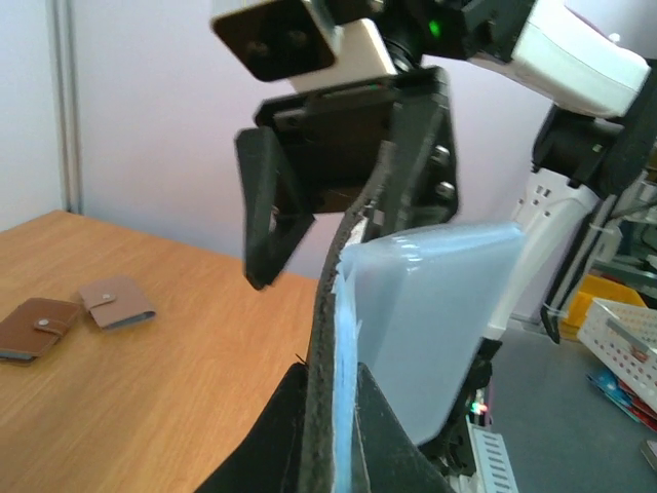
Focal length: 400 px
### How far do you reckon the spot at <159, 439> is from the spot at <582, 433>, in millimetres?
553

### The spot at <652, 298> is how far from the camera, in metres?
1.135

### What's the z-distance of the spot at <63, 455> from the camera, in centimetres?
39.0

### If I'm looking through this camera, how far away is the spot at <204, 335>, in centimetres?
58.3

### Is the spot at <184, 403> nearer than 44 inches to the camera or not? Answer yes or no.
yes

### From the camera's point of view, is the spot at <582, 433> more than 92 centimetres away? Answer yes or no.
no

